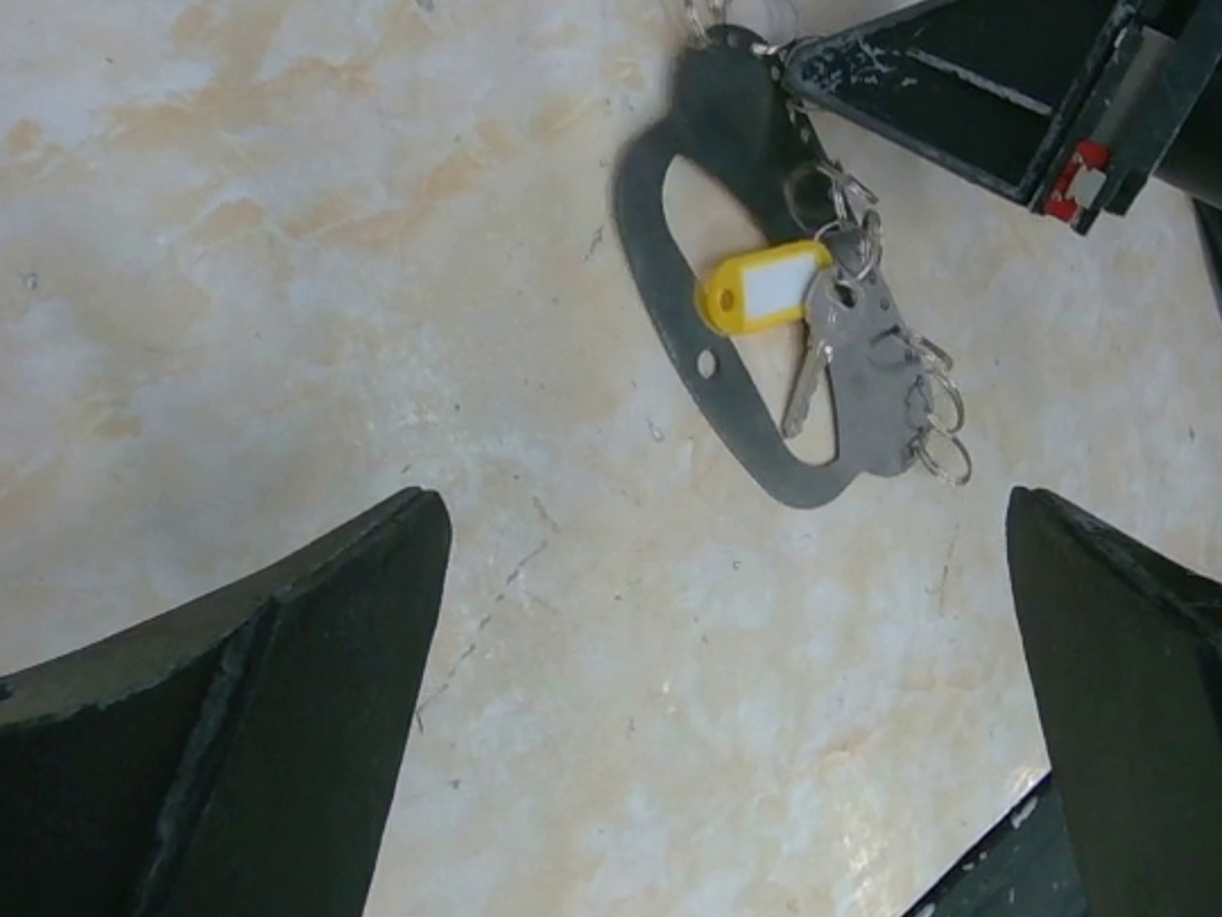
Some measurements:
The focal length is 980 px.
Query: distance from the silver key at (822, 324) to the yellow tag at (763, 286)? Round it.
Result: 0.03m or so.
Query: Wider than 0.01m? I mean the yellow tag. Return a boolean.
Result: True
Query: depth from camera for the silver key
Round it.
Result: Around 0.30m.
